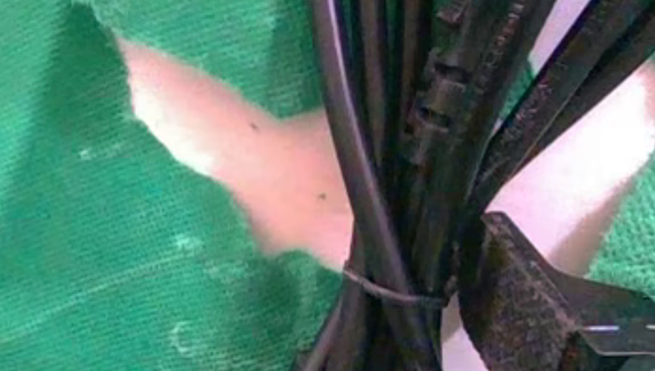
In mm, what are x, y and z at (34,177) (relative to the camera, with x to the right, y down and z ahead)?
(-69, -2, 185)

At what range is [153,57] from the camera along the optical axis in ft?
0.57

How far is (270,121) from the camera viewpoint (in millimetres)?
171

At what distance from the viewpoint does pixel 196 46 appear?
16.1 centimetres

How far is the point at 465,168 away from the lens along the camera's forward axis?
14.7 centimetres

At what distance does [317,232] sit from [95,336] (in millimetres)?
60

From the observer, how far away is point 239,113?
0.564 ft

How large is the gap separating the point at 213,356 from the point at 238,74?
6.4cm

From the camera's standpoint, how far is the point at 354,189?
0.490 feet

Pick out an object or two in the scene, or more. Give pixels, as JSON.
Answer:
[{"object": "bundled power cord", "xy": [405, 208]}]

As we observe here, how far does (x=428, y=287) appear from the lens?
0.505 feet

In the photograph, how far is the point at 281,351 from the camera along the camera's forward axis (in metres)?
0.18

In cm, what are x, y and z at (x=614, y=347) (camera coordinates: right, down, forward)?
(3.8, 2.2, 12.3)

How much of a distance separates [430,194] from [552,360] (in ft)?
0.11

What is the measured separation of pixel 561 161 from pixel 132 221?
8.9 centimetres
